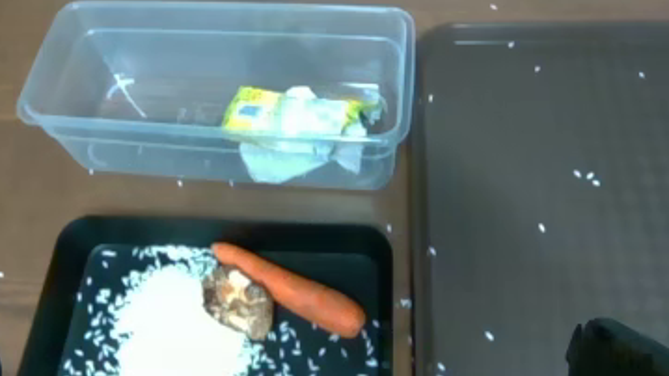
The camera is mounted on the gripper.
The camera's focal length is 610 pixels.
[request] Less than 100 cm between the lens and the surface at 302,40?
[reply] yes
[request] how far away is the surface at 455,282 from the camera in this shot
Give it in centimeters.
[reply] Roughly 48.8 cm.
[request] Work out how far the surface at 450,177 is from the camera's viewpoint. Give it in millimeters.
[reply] Roughly 529 mm from the viewpoint.
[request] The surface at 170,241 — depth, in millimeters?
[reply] About 514 mm from the camera.
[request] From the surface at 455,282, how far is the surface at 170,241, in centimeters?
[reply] 23.7 cm or so.
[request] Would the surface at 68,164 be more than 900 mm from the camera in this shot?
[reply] no
